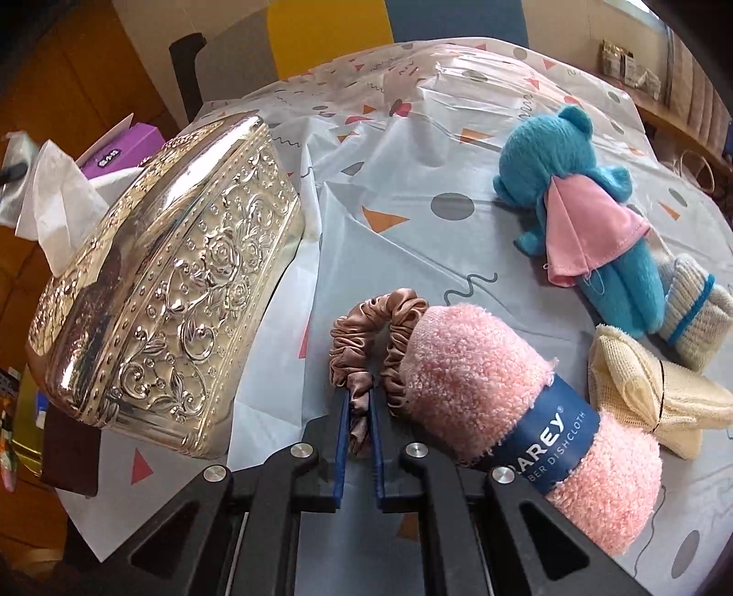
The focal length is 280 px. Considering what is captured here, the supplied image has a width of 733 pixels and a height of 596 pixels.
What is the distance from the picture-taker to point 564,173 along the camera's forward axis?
0.115 meters

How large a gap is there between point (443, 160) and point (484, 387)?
202mm

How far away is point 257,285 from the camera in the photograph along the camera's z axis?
0.447 feet

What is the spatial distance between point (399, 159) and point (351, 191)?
5.4cm

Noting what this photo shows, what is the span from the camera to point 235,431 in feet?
0.333

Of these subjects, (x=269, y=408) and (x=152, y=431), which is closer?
(x=152, y=431)

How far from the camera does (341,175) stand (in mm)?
205

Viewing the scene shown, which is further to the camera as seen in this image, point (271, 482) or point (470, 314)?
point (470, 314)

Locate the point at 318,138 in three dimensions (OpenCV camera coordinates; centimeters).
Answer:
(-4.2, -18.5, 24.1)

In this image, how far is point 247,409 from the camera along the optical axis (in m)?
0.110

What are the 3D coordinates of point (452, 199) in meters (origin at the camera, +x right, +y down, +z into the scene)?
(0.067, -0.087, 0.182)

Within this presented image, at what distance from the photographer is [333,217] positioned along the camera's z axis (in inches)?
7.45

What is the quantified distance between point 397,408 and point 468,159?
21.1cm

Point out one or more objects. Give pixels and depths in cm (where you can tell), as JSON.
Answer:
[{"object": "rolled pink dishcloth", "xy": [481, 381], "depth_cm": 8.2}, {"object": "brown-pink satin scrunchie", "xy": [367, 321], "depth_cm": 12.7}, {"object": "cream mesh bow", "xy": [642, 390]}, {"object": "purple box", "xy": [124, 147]}, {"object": "embossed silver tissue box", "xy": [174, 275], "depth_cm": 8.6}, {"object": "patterned sheet", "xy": [412, 151], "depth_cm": 20.7}]

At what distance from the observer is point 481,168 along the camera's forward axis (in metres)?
0.191

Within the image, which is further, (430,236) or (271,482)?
(430,236)

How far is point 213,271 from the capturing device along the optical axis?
10.5cm

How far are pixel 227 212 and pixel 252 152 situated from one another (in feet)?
0.129
